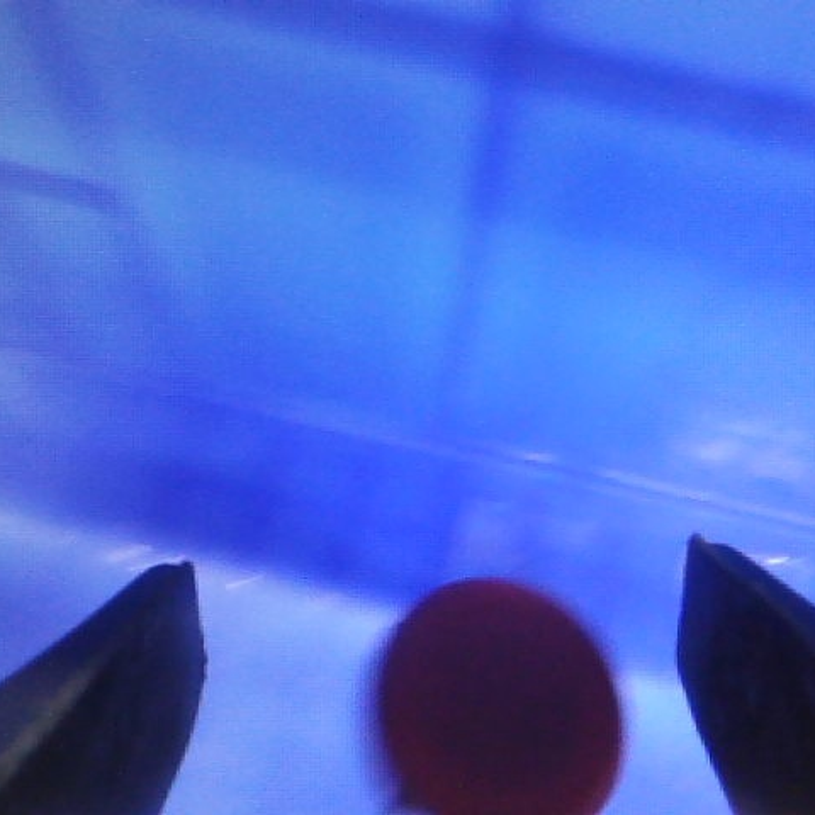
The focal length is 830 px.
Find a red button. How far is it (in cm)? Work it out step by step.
Pixel: (501, 696)
Edge pixels: (376, 696), (618, 696)
Apparent span = 618 - 376 = 242 px
True span ≈ 3.6 cm
Distance from the camera = focal length × true span / apparent span = 830 × 3.6 / 242 = 12.3 cm
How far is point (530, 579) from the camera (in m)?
0.208
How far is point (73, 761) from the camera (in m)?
0.079
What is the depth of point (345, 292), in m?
0.165
